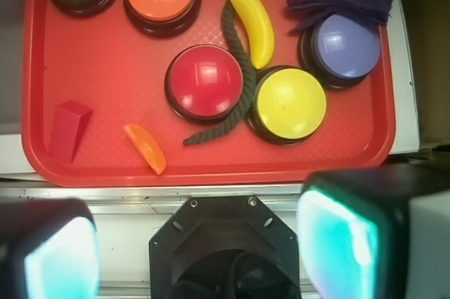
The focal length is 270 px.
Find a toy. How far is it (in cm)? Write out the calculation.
Position in the image: (251, 26)
Edge pixels: (245, 29), (270, 20)
Size in the image = sqrt((270 - 245)^2 + (29 - 20)^2) = 27 px
Physical size: about 2.8 cm
Depth = focal length * physical size / size in the image = 270 * 2.8 / 27 = 28.0 cm
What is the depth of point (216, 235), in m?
0.228
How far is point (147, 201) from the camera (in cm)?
28.7
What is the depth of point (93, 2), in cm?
29.5
